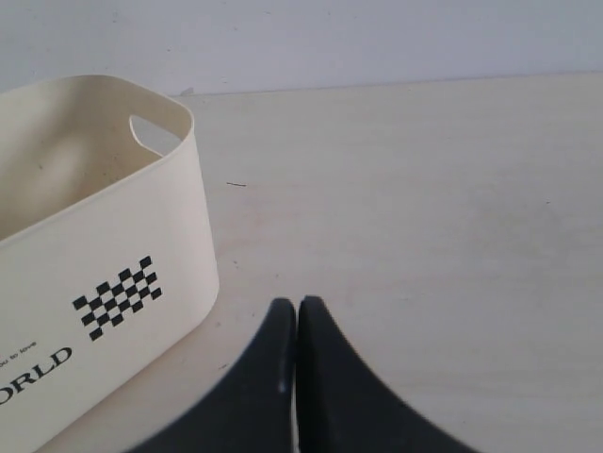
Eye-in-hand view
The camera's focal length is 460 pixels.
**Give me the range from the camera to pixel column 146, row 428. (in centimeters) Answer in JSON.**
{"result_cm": 28.0}

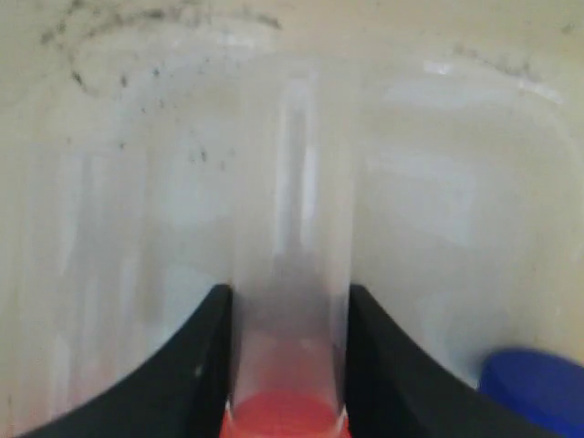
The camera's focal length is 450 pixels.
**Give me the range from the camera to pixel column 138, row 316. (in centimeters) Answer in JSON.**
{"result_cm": 12.8}

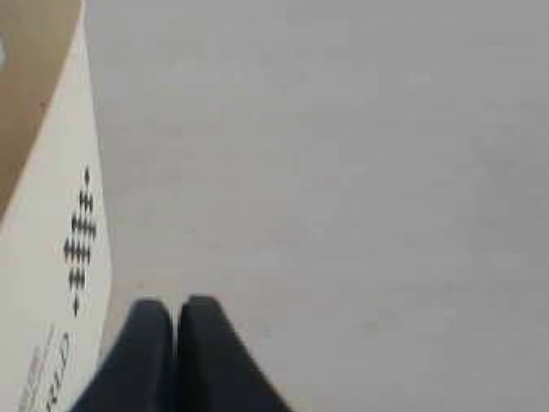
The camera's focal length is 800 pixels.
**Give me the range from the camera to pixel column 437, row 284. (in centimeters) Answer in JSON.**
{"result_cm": 37.2}

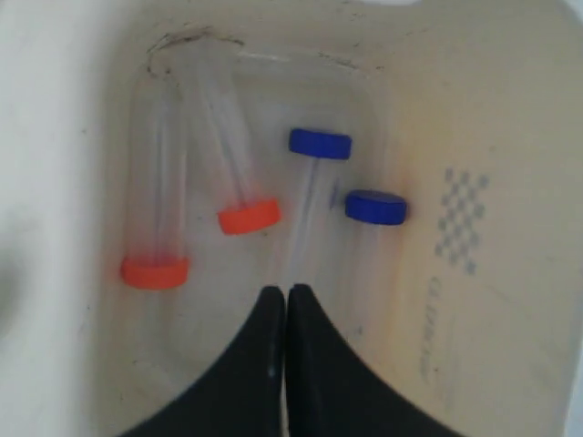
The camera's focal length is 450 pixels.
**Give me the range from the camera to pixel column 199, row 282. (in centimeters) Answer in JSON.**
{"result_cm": 27.3}

